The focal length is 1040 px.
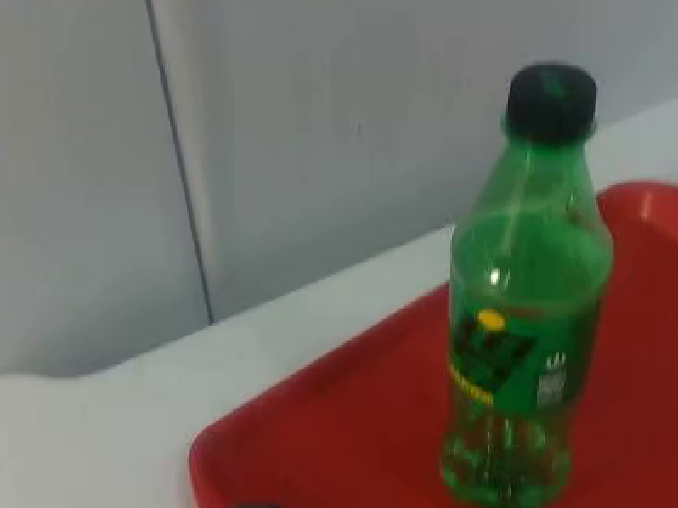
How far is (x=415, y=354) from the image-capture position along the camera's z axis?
58.8 cm

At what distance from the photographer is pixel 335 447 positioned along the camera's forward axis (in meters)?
0.543

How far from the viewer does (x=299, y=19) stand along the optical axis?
550 mm

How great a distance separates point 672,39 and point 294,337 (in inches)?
13.31

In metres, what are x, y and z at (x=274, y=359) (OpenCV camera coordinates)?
(-0.037, 0.061, 0.595)

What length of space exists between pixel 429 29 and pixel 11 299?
279 mm

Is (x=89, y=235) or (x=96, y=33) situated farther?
(x=89, y=235)

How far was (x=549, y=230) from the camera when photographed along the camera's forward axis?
0.387m

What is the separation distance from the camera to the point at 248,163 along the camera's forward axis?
59.3 centimetres

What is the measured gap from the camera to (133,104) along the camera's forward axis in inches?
20.81

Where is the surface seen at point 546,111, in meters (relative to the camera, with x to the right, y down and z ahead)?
(0.070, -0.048, 0.356)

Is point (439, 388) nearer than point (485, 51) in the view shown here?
Yes

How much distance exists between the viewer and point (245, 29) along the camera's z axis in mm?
535

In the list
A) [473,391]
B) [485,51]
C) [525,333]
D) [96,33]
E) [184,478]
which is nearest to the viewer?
[525,333]

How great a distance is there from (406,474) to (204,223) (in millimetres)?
188

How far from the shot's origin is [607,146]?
28.57 inches

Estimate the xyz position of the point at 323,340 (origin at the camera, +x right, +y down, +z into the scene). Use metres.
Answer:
(-0.009, 0.050, 0.604)

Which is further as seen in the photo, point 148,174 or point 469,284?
point 148,174

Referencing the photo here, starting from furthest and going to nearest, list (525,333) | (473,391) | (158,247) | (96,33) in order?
1. (158,247)
2. (96,33)
3. (473,391)
4. (525,333)

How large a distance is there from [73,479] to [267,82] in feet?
0.769

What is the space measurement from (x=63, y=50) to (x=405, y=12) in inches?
7.68

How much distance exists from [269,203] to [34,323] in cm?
15.2

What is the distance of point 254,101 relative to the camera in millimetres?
568
